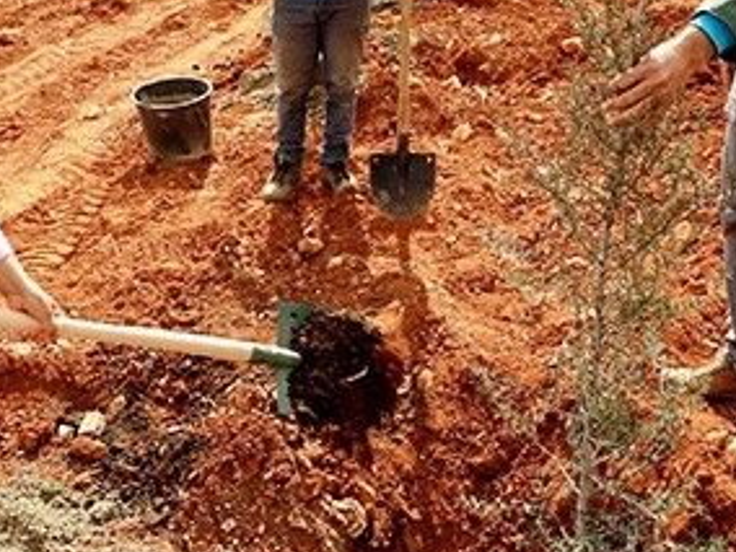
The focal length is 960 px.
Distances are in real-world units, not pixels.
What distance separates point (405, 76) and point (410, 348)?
4.79 ft

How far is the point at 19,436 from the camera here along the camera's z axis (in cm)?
305

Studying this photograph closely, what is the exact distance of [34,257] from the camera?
443cm

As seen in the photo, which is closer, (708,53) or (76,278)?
(708,53)

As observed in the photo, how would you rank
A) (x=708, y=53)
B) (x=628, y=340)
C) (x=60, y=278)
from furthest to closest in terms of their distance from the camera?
(x=60, y=278)
(x=628, y=340)
(x=708, y=53)

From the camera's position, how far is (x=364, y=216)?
4479 millimetres

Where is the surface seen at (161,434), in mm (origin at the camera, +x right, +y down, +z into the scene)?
(-666, 504, 3078)

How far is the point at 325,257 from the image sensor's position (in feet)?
13.7

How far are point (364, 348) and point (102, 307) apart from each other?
1.16 meters

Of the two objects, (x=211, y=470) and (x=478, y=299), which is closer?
(x=211, y=470)

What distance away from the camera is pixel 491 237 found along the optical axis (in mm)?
2702

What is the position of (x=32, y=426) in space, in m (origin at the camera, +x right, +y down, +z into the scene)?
(-1.10, 0.49, 3.09)

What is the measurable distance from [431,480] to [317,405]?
418mm

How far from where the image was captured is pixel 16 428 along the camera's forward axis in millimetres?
3088

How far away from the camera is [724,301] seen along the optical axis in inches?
155

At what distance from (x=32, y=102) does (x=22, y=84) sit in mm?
596

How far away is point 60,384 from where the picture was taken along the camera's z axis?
10.7 ft

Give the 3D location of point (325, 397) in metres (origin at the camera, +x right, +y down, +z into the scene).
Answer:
(-0.15, 0.39, 3.17)

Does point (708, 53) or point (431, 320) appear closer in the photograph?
point (708, 53)

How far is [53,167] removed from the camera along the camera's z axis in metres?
5.50

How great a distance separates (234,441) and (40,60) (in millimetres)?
5967

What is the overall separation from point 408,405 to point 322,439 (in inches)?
14.8

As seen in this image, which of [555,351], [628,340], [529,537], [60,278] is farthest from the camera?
[60,278]
